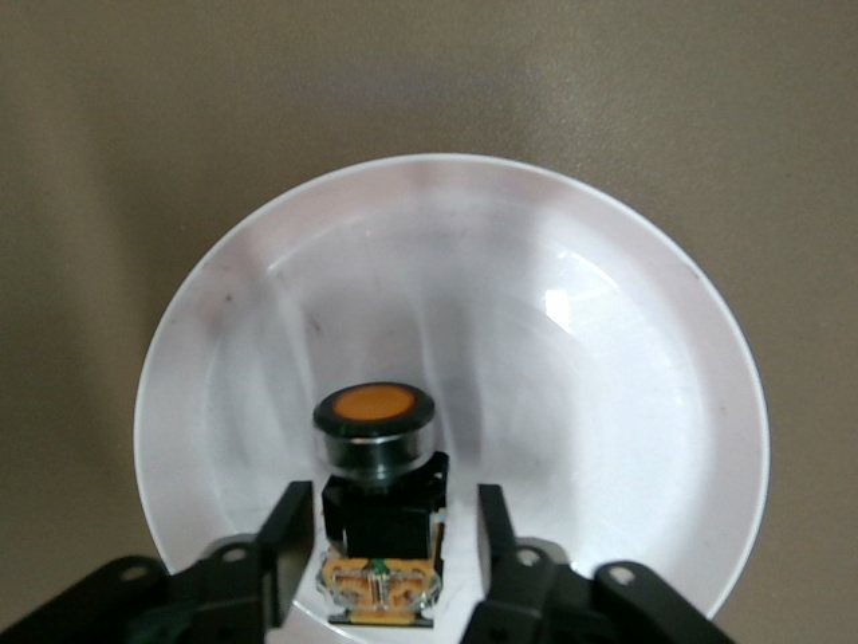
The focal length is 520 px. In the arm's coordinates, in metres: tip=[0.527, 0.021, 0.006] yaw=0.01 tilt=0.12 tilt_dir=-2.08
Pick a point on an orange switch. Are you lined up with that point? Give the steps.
Orange switch: pixel (374, 442)
Going straight down, the gripper lands at: (398, 513)
Offset right in the picture ≈ -0.003 m
Offset up in the picture ≈ 0.035 m
Picture right, in the arm's axes = (cos(yaw), sin(yaw)) = (cos(0.01), sin(0.01)) = (1.000, 0.010)
Picture up, in the arm's axes = (-sin(yaw), cos(yaw)) = (-0.010, 1.000)
Move = offset right × picture right + offset up × picture up = -0.003 × (1.000, 0.010) + 0.035 × (-0.010, 1.000) = (-0.003, 0.035) m
Goal = tip + move = (0.527, 0.021) + (-0.003, 0.035) = (0.524, 0.056) m
Length of the move = √((-0.003)² + 0.035²) = 0.035 m
Lined up (within 0.02 m)? 0.035 ≥ 0.02, so no
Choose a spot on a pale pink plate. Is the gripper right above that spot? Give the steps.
Pale pink plate: pixel (605, 377)
Going straight down, the gripper lands at: (398, 513)
Offset right in the picture ≈ 0.062 m
Offset up in the picture ≈ 0.043 m
Picture right, in the arm's axes = (cos(yaw), sin(yaw)) = (cos(0.01), sin(0.01)) = (1.000, 0.010)
Picture up, in the arm's axes = (-sin(yaw), cos(yaw)) = (-0.010, 1.000)
Move = offset right × picture right + offset up × picture up = 0.062 × (1.000, 0.010) + 0.043 × (-0.010, 1.000) = (0.062, 0.044) m
Goal = tip + move = (0.527, 0.021) + (0.062, 0.044) = (0.589, 0.065) m
Length of the move = √(0.062² + 0.044²) = 0.076 m
Lined up (within 0.02 m)? 0.076 ≥ 0.02, so no
